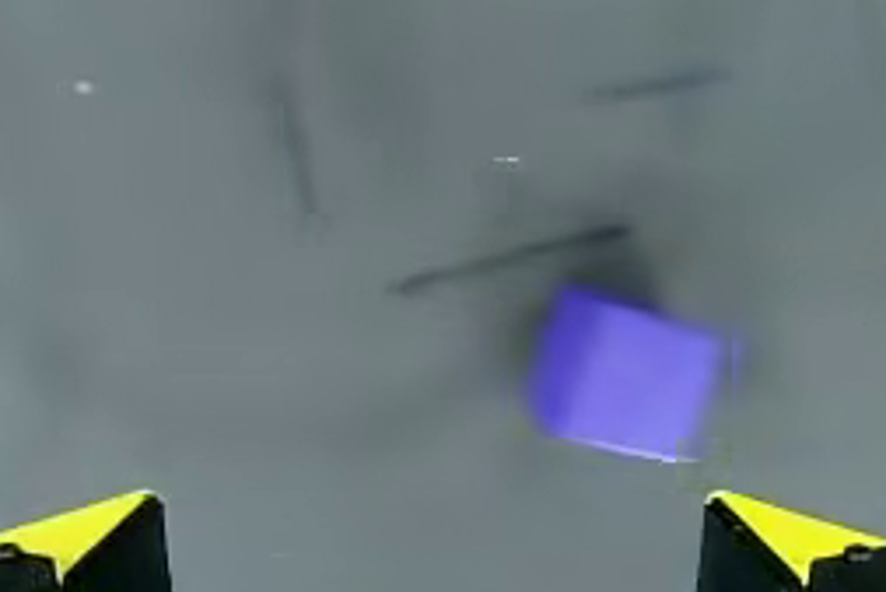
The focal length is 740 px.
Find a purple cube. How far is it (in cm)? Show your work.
Location: (621, 376)
Edge pixels: (600, 447), (645, 314)
Apparent size = √((645 − 600)² + (447 − 314)²) = 140 px
Real size ≈ 2.9 cm
Distance = focal length × real size / apparent size = 740 × 2.9 / 140 = 15.3 cm
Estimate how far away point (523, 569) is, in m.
0.18
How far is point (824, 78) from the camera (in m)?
0.18
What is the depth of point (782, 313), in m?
0.19
